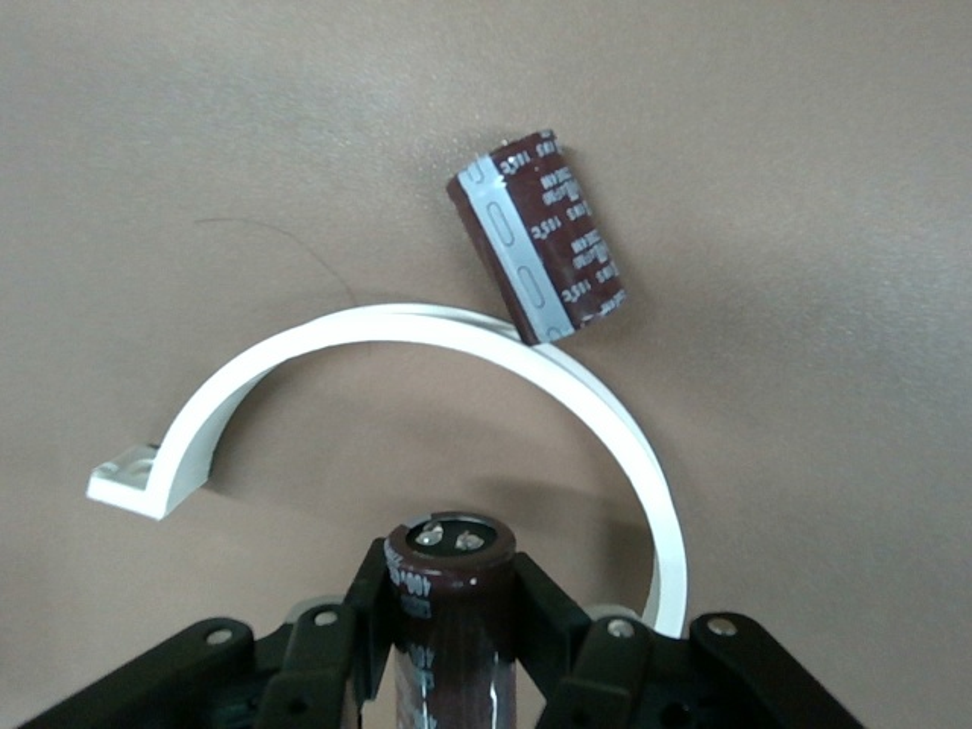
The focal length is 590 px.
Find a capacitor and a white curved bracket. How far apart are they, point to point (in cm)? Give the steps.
Capacitor: pixel (451, 608), depth ≈ 12.4 cm
White curved bracket: pixel (456, 327), depth ≈ 15.0 cm
Gap in the image plane ≈ 6.1 cm
Depth gap = 15.0 - 12.4 = 2.6 cm
Straight-line distance = √(gap in the image plane² + depth gap²) = √(6.1² + 2.6²) = 6.6 cm
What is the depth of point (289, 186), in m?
0.170
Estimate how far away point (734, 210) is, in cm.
15.7
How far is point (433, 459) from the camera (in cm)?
18.6
